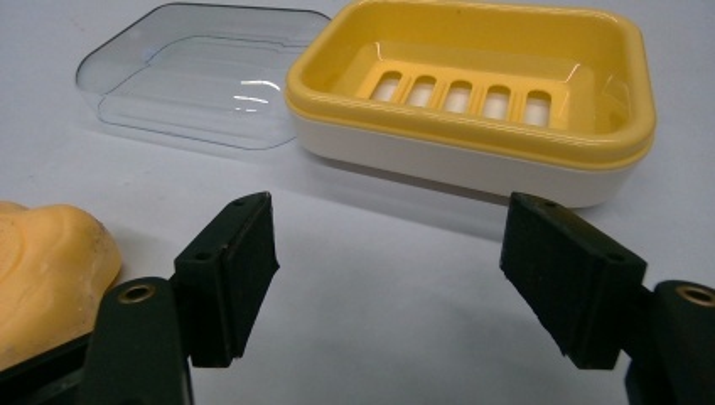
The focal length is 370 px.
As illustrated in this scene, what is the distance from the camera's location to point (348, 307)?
12.0 cm

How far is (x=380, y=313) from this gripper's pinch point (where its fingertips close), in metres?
0.028

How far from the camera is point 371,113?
0.127 meters

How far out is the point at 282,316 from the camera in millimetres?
120

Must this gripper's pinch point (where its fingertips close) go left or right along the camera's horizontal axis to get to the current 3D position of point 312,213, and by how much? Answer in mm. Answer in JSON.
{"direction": "left", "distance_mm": 26}

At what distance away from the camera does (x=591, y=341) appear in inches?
2.74

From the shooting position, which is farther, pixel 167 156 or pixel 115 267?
pixel 167 156

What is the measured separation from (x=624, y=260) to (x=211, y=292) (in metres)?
0.075

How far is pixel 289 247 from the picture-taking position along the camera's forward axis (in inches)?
5.38

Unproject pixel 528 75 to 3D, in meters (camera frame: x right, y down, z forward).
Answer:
(0.081, -0.060, 0.171)

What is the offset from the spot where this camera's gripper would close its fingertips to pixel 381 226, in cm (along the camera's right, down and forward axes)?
(0.1, 0.1, 2.6)

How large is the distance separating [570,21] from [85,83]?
0.265 metres

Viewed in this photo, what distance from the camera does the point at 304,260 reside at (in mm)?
132

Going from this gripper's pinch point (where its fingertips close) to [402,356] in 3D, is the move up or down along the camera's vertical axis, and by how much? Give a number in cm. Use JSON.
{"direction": "down", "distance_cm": 3.7}

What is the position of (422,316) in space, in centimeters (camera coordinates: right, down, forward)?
(2.1, 3.6, 11.6)

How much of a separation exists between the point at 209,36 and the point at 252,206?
213 mm

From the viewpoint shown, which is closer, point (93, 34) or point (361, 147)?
point (361, 147)

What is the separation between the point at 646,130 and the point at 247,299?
12.0cm

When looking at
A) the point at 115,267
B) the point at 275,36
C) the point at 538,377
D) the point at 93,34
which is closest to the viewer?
the point at 538,377

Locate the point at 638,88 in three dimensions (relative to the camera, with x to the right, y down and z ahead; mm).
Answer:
(94, -38, 121)

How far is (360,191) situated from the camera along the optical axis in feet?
0.494

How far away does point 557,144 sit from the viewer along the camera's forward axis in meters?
0.109

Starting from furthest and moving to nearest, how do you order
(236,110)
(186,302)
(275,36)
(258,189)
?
(275,36) → (236,110) → (258,189) → (186,302)

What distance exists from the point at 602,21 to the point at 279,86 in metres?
0.155

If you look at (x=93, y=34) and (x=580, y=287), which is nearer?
(x=580, y=287)

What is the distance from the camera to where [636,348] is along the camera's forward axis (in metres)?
0.065

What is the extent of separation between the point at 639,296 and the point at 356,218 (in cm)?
9.2
